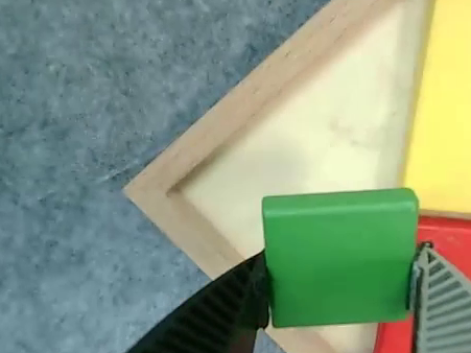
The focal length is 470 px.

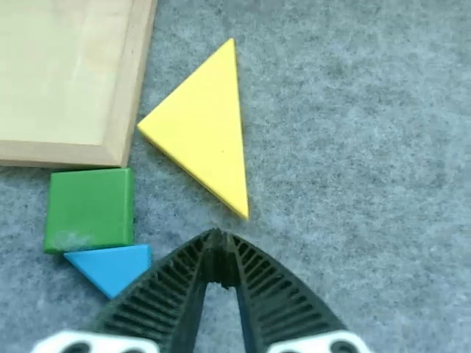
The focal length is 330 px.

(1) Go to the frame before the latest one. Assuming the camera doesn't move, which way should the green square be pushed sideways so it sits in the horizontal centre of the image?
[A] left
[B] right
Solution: A
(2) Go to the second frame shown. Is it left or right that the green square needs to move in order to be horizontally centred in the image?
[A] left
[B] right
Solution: B
